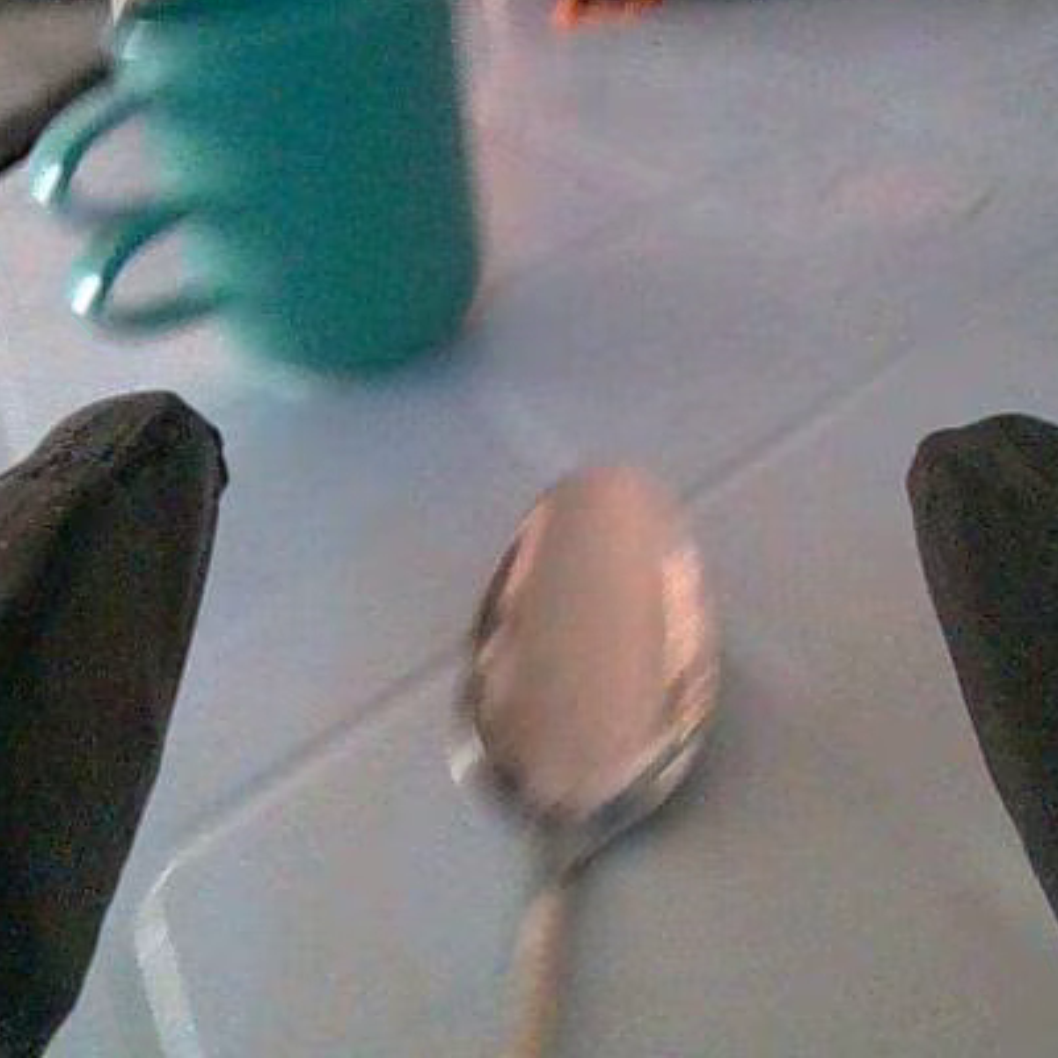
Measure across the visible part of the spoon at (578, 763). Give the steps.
Actual size ≈ 3.5 cm
Edges: (454, 741), (680, 782)
Size in the image = √((680 - 454)² + (782 - 741)²) = 230 px
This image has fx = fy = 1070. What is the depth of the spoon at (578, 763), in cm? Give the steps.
Distance from the camera = focal length · actual size / size in the image = 1070 · 3.5 / 230 = 16.3 cm
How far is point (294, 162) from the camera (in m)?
0.23
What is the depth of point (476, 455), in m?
0.24
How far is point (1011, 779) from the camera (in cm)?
8.5
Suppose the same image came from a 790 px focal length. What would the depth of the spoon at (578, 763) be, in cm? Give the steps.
Distance from the camera = focal length · actual size / size in the image = 790 · 3.5 / 230 = 12.0 cm
